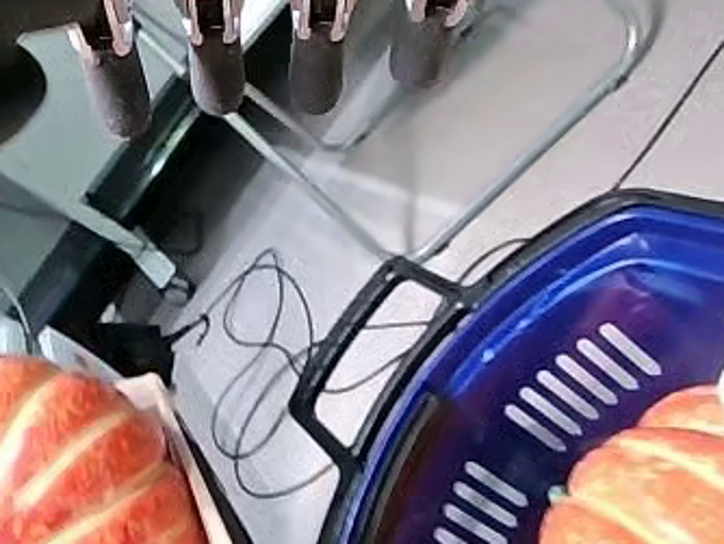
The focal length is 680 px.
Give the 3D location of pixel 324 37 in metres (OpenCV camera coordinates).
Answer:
(-0.010, -0.057, 0.169)

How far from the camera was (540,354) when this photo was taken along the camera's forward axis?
417 mm

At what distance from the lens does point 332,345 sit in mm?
501

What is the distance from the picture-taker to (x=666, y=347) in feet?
1.332

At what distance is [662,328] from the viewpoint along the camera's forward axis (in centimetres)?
40.5

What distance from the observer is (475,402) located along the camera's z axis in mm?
412

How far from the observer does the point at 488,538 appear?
427 mm

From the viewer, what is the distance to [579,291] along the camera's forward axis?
0.407 m

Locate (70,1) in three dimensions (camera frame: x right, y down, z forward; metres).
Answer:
(-0.028, -0.026, 0.064)

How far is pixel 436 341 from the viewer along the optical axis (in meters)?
0.405

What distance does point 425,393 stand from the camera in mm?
400

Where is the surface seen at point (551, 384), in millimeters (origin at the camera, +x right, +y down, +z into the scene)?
(110, 67, 421)

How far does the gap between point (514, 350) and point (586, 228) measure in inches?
3.10
